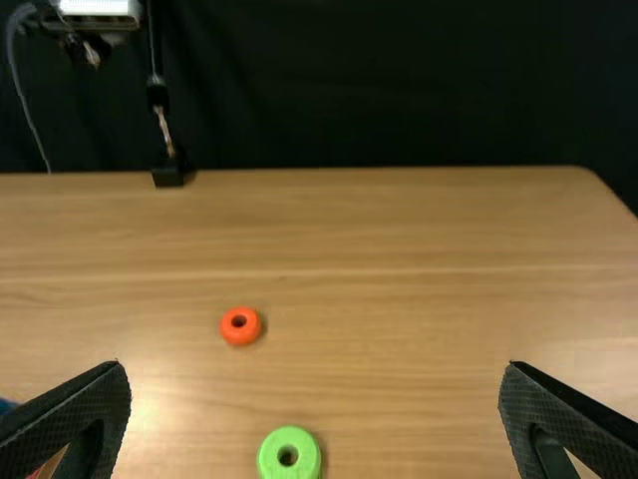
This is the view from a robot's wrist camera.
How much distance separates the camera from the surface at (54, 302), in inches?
18.1 in
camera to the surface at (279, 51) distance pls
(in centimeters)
64.1 cm
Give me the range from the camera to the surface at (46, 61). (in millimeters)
648 mm
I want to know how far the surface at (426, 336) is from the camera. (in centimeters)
41.7 cm
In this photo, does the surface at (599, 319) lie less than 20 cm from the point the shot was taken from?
no
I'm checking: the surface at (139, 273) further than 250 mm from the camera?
yes
